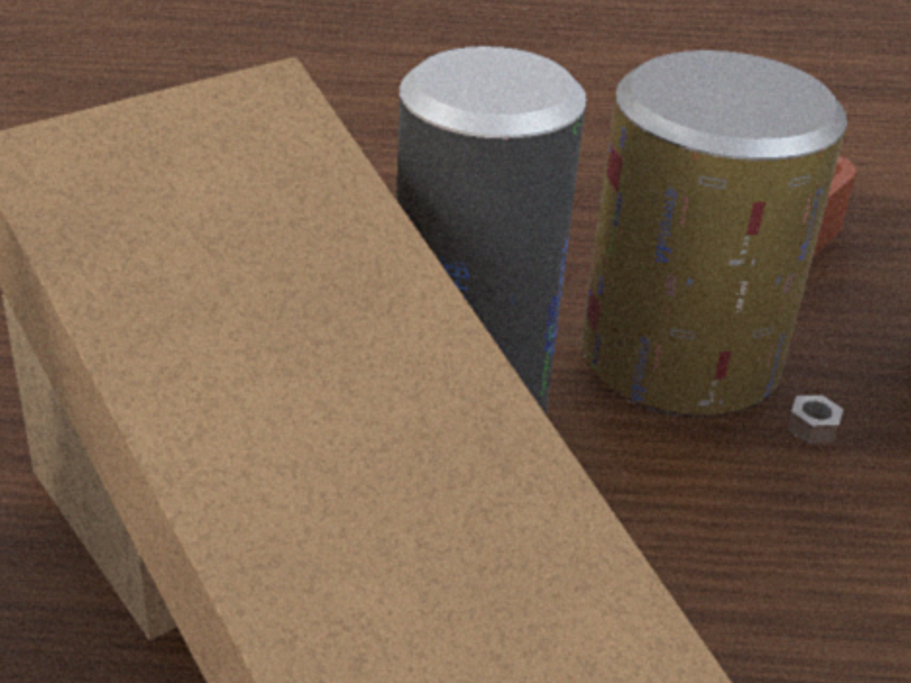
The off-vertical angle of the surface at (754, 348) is 0°.
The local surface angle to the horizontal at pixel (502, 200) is 90°.
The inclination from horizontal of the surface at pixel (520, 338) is 90°.
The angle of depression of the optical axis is 36°.
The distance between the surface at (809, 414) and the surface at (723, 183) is 4 in.
